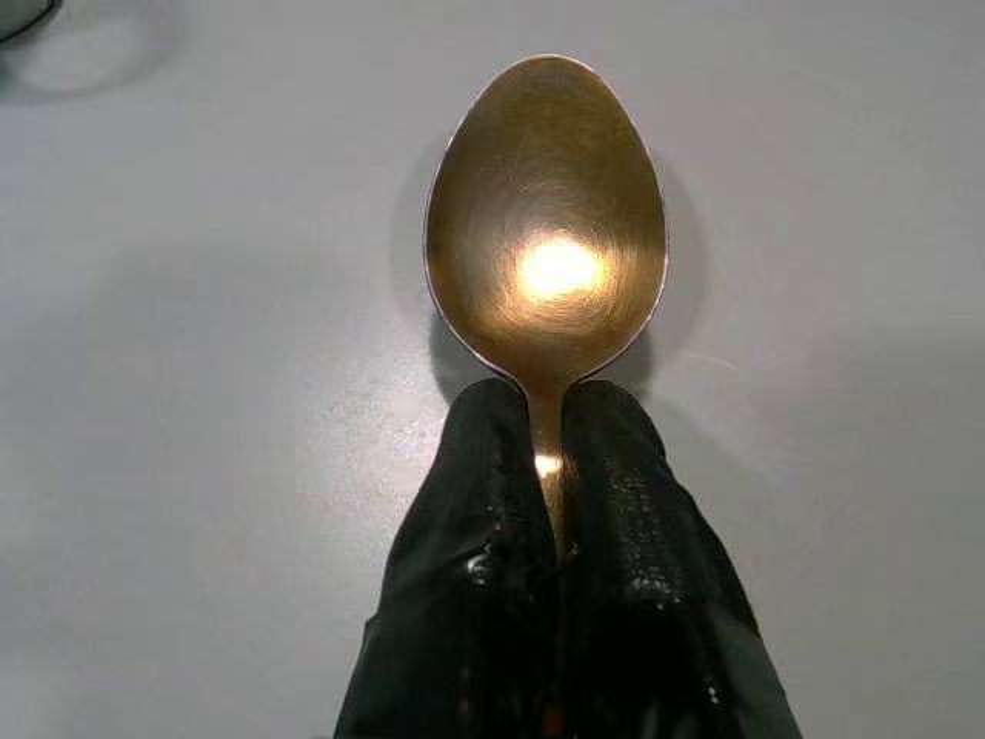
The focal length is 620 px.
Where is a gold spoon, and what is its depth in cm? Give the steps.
Pixel: (547, 233)
Edges: (426, 256), (638, 334)
Size in the image = √((638 − 426)² + (334 − 256)²) = 226 px
Physical size ≈ 4.0 cm
Depth = focal length × physical size / size in the image = 620 × 4.0 / 226 = 11.0 cm
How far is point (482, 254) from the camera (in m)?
0.112
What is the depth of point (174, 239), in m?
0.136
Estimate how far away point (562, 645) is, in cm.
6.8
